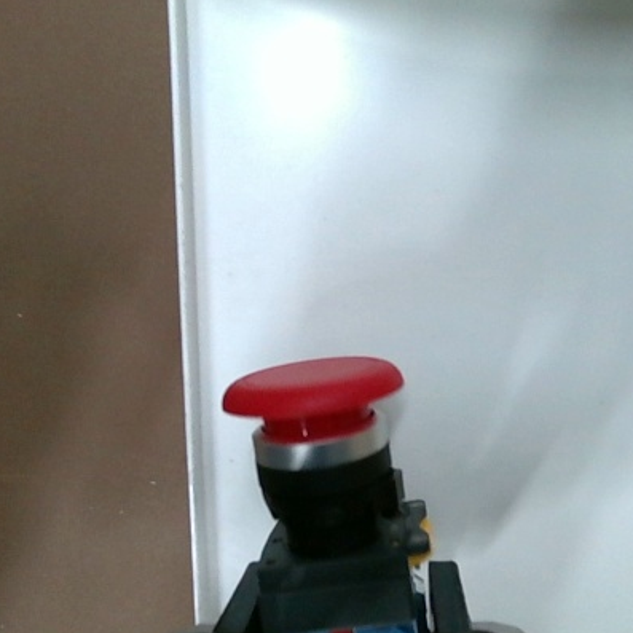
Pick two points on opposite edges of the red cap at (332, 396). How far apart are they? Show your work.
Real size ≈ 4.2 cm
Endpoints: (229, 412), (399, 387)
Apparent size = √((399 - 229)² + (412 - 387)²) = 172 px
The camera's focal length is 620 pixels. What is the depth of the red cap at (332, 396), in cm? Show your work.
Distance = focal length × real size / apparent size = 620 × 4.2 / 172 = 15.1 cm
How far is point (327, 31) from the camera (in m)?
0.22
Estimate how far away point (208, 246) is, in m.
0.23
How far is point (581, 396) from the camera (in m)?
0.24
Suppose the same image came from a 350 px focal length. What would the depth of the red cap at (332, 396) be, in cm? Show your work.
Distance = focal length × real size / apparent size = 350 × 4.2 / 172 = 8.5 cm
